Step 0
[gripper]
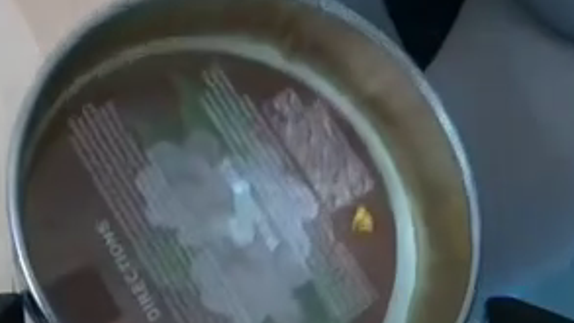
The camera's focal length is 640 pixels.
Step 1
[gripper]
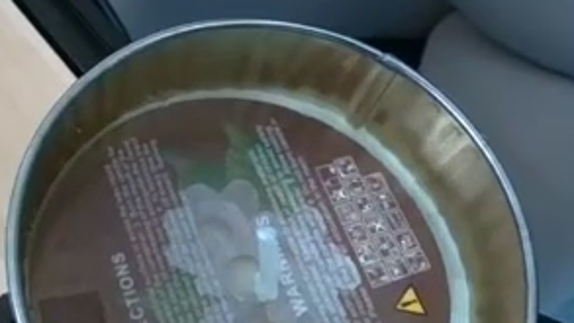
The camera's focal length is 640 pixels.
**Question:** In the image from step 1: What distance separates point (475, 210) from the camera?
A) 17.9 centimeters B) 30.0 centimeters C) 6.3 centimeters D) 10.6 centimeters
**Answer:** D

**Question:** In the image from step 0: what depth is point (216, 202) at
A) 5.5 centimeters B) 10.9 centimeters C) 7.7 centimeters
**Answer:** B

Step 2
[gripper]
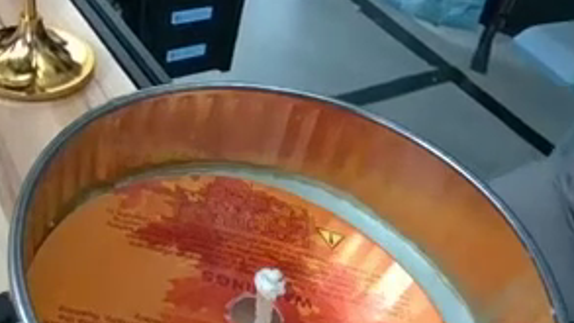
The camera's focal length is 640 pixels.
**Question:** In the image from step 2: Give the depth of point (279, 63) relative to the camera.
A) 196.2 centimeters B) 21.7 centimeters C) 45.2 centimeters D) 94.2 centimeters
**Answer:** A

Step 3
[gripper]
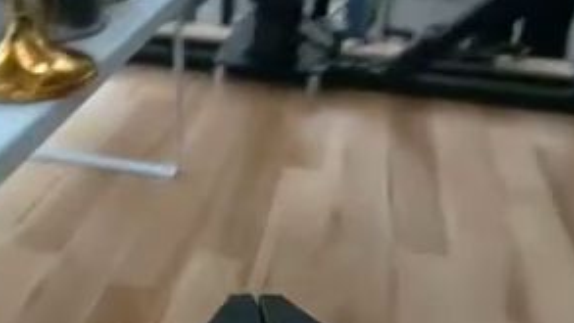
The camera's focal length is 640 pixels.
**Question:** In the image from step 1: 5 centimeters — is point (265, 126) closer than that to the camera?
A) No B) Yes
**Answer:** A

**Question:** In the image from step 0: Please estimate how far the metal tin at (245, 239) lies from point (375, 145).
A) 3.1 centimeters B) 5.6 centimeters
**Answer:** A

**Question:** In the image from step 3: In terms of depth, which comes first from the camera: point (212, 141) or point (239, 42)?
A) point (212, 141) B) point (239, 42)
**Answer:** A

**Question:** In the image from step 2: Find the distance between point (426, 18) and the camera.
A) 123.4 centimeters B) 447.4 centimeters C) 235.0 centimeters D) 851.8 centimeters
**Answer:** C

